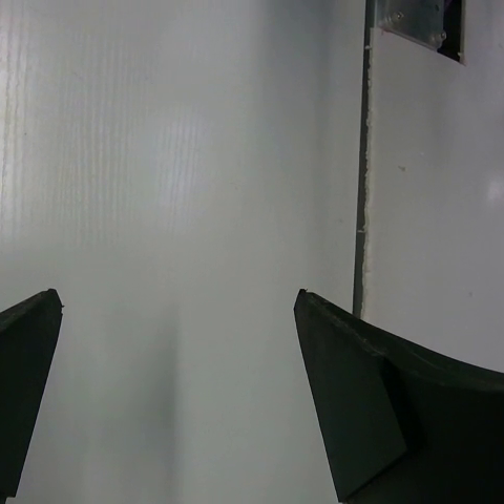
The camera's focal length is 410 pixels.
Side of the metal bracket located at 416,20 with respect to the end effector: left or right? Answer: right
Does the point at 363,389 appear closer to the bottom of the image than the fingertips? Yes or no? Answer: yes
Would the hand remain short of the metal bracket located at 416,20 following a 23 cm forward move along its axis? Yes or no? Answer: yes
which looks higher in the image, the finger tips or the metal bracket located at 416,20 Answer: the metal bracket located at 416,20
